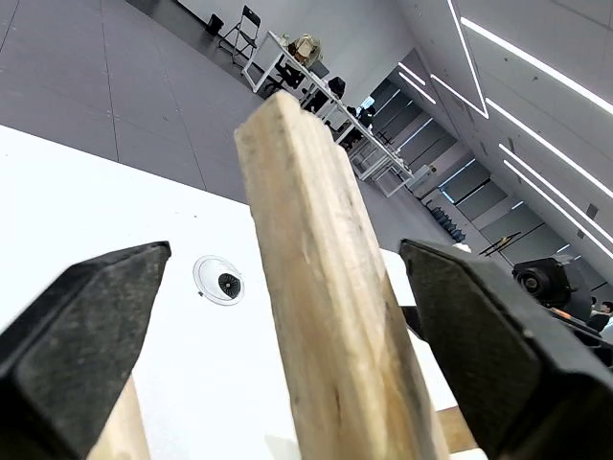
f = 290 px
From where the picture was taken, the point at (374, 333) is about 7 cm away.
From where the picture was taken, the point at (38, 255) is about 22 cm away.
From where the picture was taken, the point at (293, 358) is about 7 cm away.
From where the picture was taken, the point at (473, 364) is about 6 cm away.
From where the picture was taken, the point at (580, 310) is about 23 cm away.
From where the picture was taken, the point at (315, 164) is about 8 cm away.
